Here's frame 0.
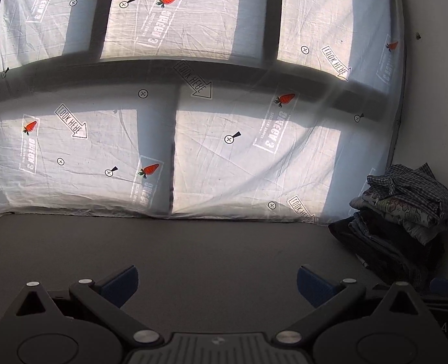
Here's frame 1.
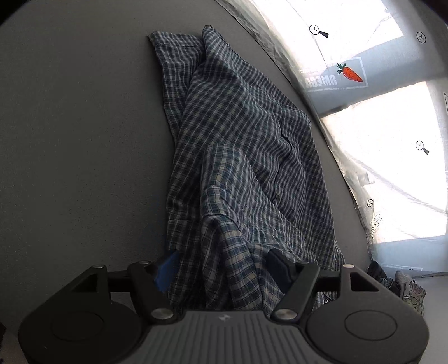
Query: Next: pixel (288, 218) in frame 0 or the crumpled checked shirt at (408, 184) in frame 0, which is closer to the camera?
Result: Pretty sure it's the crumpled checked shirt at (408, 184) in frame 0.
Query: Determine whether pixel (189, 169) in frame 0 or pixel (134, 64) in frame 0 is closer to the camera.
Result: Pretty sure it's pixel (134, 64) in frame 0.
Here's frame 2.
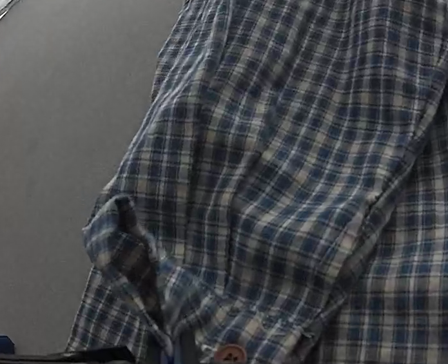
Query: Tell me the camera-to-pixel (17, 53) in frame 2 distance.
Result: Roughly 63.0 cm.
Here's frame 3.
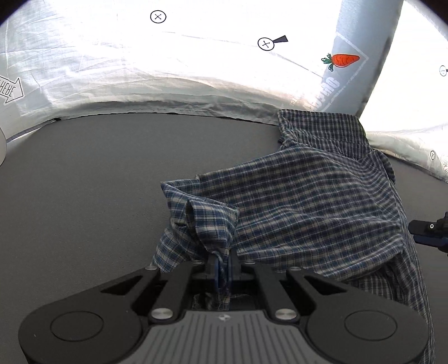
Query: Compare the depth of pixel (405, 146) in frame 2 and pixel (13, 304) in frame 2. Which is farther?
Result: I think pixel (13, 304) in frame 2.
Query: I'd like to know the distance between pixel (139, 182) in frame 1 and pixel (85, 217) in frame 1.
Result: The distance is about 6.2 cm.
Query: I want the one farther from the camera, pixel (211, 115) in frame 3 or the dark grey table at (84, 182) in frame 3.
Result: Pixel (211, 115) in frame 3, by depth.
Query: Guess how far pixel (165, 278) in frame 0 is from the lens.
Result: Around 50.9 cm.
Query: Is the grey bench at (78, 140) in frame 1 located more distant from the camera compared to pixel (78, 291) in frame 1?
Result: yes
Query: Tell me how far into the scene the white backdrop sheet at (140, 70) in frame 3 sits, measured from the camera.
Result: Close to 32.5 cm.
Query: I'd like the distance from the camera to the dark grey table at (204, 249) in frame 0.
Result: That's 65.3 cm.
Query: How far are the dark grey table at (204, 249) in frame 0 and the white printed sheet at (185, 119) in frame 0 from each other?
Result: Around 39.1 cm.
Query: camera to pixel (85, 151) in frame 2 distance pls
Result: Depth: 37.7 cm.
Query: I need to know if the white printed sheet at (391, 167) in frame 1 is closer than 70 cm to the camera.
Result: yes
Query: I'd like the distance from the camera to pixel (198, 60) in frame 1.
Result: It's roughly 26.4 cm from the lens.
